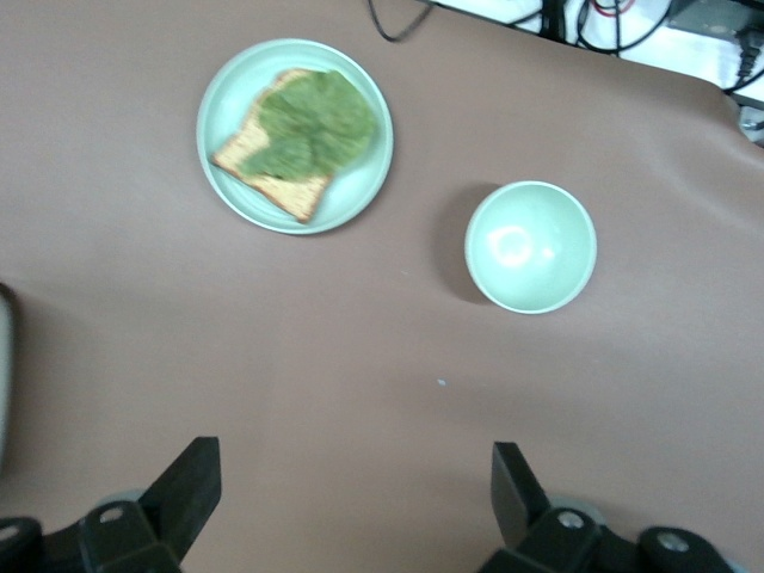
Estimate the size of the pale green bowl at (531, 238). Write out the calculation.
True size ≈ 13.7 cm
Edge pixels: (531, 182), (531, 313)
Size in the image = 313 - 182 = 131 px
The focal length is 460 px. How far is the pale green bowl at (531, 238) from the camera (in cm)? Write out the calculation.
Distance = focal length × true size / size in the image = 460 × 13.7 / 131 = 48.1 cm
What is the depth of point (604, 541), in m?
0.10
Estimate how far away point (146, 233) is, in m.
0.50
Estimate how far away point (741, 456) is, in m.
0.56
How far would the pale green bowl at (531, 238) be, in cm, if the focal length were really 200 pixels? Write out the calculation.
Distance = focal length × true size / size in the image = 200 × 13.7 / 131 = 20.9 cm
